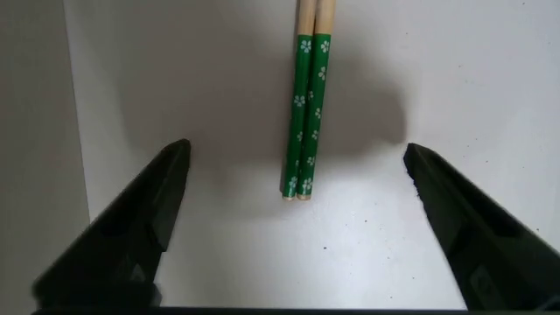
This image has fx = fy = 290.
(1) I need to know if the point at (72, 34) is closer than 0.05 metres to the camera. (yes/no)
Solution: no
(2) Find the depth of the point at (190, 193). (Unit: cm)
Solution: About 14 centimetres.
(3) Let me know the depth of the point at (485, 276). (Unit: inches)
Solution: It's 3 inches away.
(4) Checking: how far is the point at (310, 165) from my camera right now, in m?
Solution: 0.13 metres or so.
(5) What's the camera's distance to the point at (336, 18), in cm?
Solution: It's 12 centimetres away.
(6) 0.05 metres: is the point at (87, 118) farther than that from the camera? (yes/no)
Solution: yes
